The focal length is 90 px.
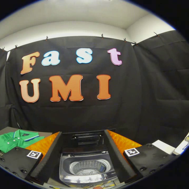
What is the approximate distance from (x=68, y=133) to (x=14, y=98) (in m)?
1.039

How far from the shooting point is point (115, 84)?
1027 millimetres

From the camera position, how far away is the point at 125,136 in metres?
1.070

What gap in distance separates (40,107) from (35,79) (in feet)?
1.341

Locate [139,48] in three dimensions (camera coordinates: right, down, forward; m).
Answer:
(0.754, -0.842, 1.053)

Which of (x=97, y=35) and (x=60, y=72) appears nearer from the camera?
(x=60, y=72)

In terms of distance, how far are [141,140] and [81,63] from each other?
1503 millimetres

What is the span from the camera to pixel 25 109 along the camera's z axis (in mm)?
879

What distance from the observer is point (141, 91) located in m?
1.075

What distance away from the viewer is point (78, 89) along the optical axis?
0.955m

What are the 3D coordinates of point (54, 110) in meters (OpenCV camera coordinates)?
(-0.471, 0.224, 0.931)

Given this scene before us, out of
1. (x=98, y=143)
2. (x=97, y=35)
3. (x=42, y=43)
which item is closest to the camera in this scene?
(x=98, y=143)

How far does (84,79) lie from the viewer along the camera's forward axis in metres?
0.960

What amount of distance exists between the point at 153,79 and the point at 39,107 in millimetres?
1551

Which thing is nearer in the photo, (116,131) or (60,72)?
(60,72)

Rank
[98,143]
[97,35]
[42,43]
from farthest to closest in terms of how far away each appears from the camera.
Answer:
1. [97,35]
2. [42,43]
3. [98,143]

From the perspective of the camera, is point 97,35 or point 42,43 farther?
point 97,35

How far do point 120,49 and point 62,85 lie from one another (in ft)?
3.264

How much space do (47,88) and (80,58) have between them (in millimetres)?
565

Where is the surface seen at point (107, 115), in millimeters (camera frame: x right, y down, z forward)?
(170, 301, 1032)

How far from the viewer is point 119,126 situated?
106.7 centimetres

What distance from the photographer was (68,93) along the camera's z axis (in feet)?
3.073

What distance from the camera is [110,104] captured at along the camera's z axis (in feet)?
3.375
